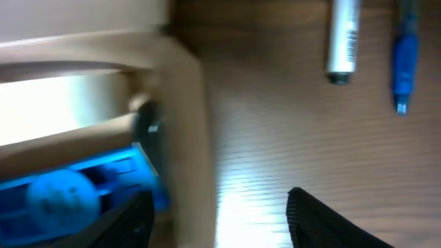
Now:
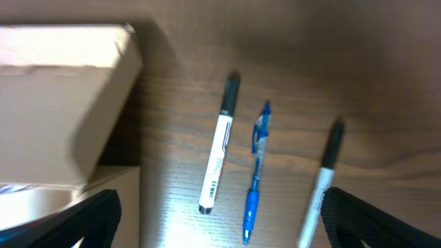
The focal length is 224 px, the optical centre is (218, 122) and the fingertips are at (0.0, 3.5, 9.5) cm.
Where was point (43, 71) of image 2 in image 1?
out of view
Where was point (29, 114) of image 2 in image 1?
out of view
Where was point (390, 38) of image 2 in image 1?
out of view
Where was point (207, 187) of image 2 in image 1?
[340, 42]
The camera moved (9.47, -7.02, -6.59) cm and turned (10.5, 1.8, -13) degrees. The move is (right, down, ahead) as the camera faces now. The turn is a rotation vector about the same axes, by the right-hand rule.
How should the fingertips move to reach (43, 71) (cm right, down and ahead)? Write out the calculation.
Same point in image 1: out of view, so can't triangulate
Depth by eye ≈ 22.5 cm
Right of the camera ≈ -17.8 cm
Down from the camera ≈ -5.2 cm
From the fingertips = (right, down, depth) - fingertips = (-17.8, -5.2, 22.5) - (0.0, 3.5, 9.5) = (-17.8, -8.7, 13.0) cm
Between the fingers? no
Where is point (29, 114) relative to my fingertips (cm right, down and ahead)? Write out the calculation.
Same point in image 1: out of view, so can't triangulate
Depth by eye ≈ 18.3 cm
Right of the camera ≈ -15.6 cm
Down from the camera ≈ -0.7 cm
From the fingertips = (right, down, depth) - fingertips = (-15.6, -0.7, 18.3) - (0.0, 3.5, 9.5) = (-15.6, -4.2, 8.8) cm
Between the fingers? no
